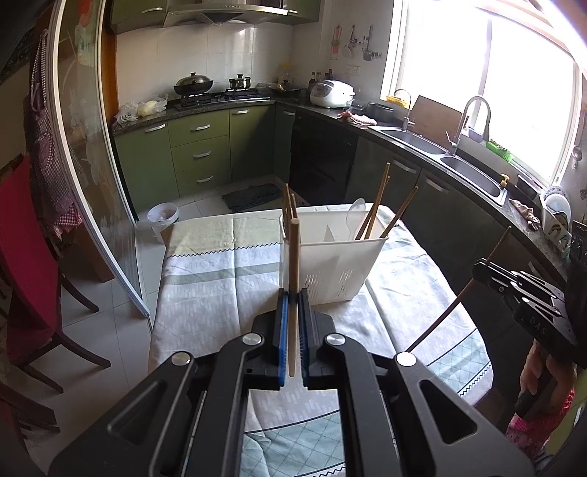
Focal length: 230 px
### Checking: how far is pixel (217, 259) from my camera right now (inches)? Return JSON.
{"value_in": 17.7}

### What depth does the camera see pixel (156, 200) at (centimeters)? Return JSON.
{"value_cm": 159.3}

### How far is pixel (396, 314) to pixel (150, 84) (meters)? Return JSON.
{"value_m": 2.270}

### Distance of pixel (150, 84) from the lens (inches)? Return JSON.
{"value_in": 51.9}

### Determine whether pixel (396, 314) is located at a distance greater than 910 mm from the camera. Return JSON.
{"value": false}

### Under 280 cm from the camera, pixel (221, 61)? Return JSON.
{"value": true}

